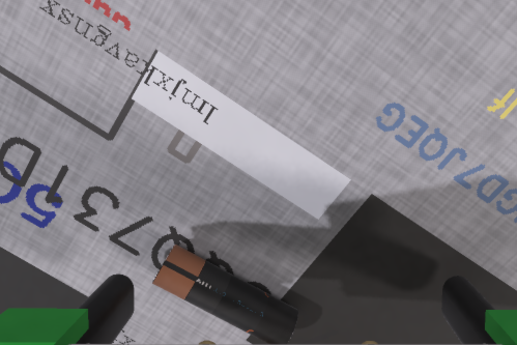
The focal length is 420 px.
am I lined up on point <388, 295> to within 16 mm nope
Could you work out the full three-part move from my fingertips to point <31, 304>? left: 101 mm, then down: 15 mm, then forward: 28 mm
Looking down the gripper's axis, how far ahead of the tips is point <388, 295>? 12 mm
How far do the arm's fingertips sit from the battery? 21 mm
